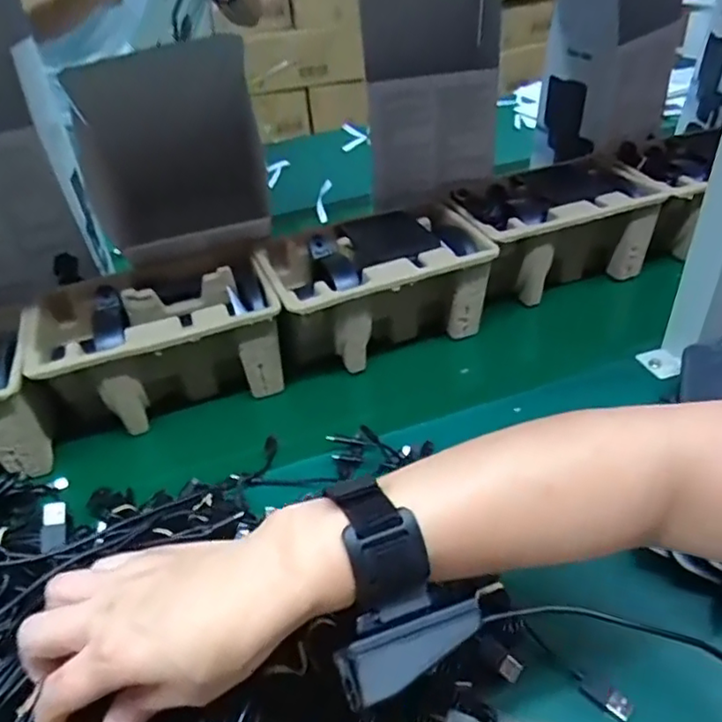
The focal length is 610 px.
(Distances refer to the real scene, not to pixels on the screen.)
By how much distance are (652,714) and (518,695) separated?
76mm

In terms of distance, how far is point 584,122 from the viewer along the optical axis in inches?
34.79

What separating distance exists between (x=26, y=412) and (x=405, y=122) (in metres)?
0.507

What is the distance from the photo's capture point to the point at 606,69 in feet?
2.503

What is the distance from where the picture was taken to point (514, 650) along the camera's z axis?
388mm

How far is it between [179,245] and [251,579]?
0.426 meters

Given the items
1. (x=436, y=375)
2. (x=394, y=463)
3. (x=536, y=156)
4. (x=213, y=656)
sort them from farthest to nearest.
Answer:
(x=536, y=156)
(x=436, y=375)
(x=394, y=463)
(x=213, y=656)

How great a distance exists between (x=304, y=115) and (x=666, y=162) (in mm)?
1636

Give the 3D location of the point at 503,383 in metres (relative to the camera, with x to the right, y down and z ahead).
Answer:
(0.168, 0.026, 0.714)

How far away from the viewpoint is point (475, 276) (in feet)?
2.016

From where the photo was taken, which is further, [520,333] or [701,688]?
[520,333]

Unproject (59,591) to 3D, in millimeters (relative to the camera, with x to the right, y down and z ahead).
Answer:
(-146, 112, 297)

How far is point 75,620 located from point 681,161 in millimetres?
789

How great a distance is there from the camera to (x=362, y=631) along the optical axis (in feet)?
0.921

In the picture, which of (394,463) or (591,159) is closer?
(394,463)

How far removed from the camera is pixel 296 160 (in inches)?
44.33

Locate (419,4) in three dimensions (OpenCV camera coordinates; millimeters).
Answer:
(74, -454, 777)

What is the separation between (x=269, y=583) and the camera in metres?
0.266

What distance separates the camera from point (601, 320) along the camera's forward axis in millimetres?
745

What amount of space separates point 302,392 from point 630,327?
414 millimetres

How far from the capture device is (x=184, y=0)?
2.926 feet

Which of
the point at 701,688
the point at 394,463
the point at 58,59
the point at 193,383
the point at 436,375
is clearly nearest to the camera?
the point at 701,688

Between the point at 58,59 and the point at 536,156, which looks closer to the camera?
the point at 536,156
